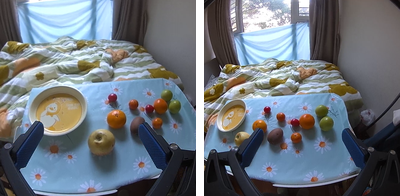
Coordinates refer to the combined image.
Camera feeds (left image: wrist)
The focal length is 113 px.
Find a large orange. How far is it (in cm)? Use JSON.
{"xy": [116, 119], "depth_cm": 30.5}
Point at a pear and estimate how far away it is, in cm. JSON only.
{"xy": [101, 141], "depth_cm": 24.5}
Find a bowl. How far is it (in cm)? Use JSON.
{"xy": [84, 104], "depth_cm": 35.7}
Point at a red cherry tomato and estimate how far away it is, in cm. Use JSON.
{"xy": [112, 97], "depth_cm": 39.4}
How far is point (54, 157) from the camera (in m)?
0.26
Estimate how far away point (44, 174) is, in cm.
21.9
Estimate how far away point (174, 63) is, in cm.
85.9
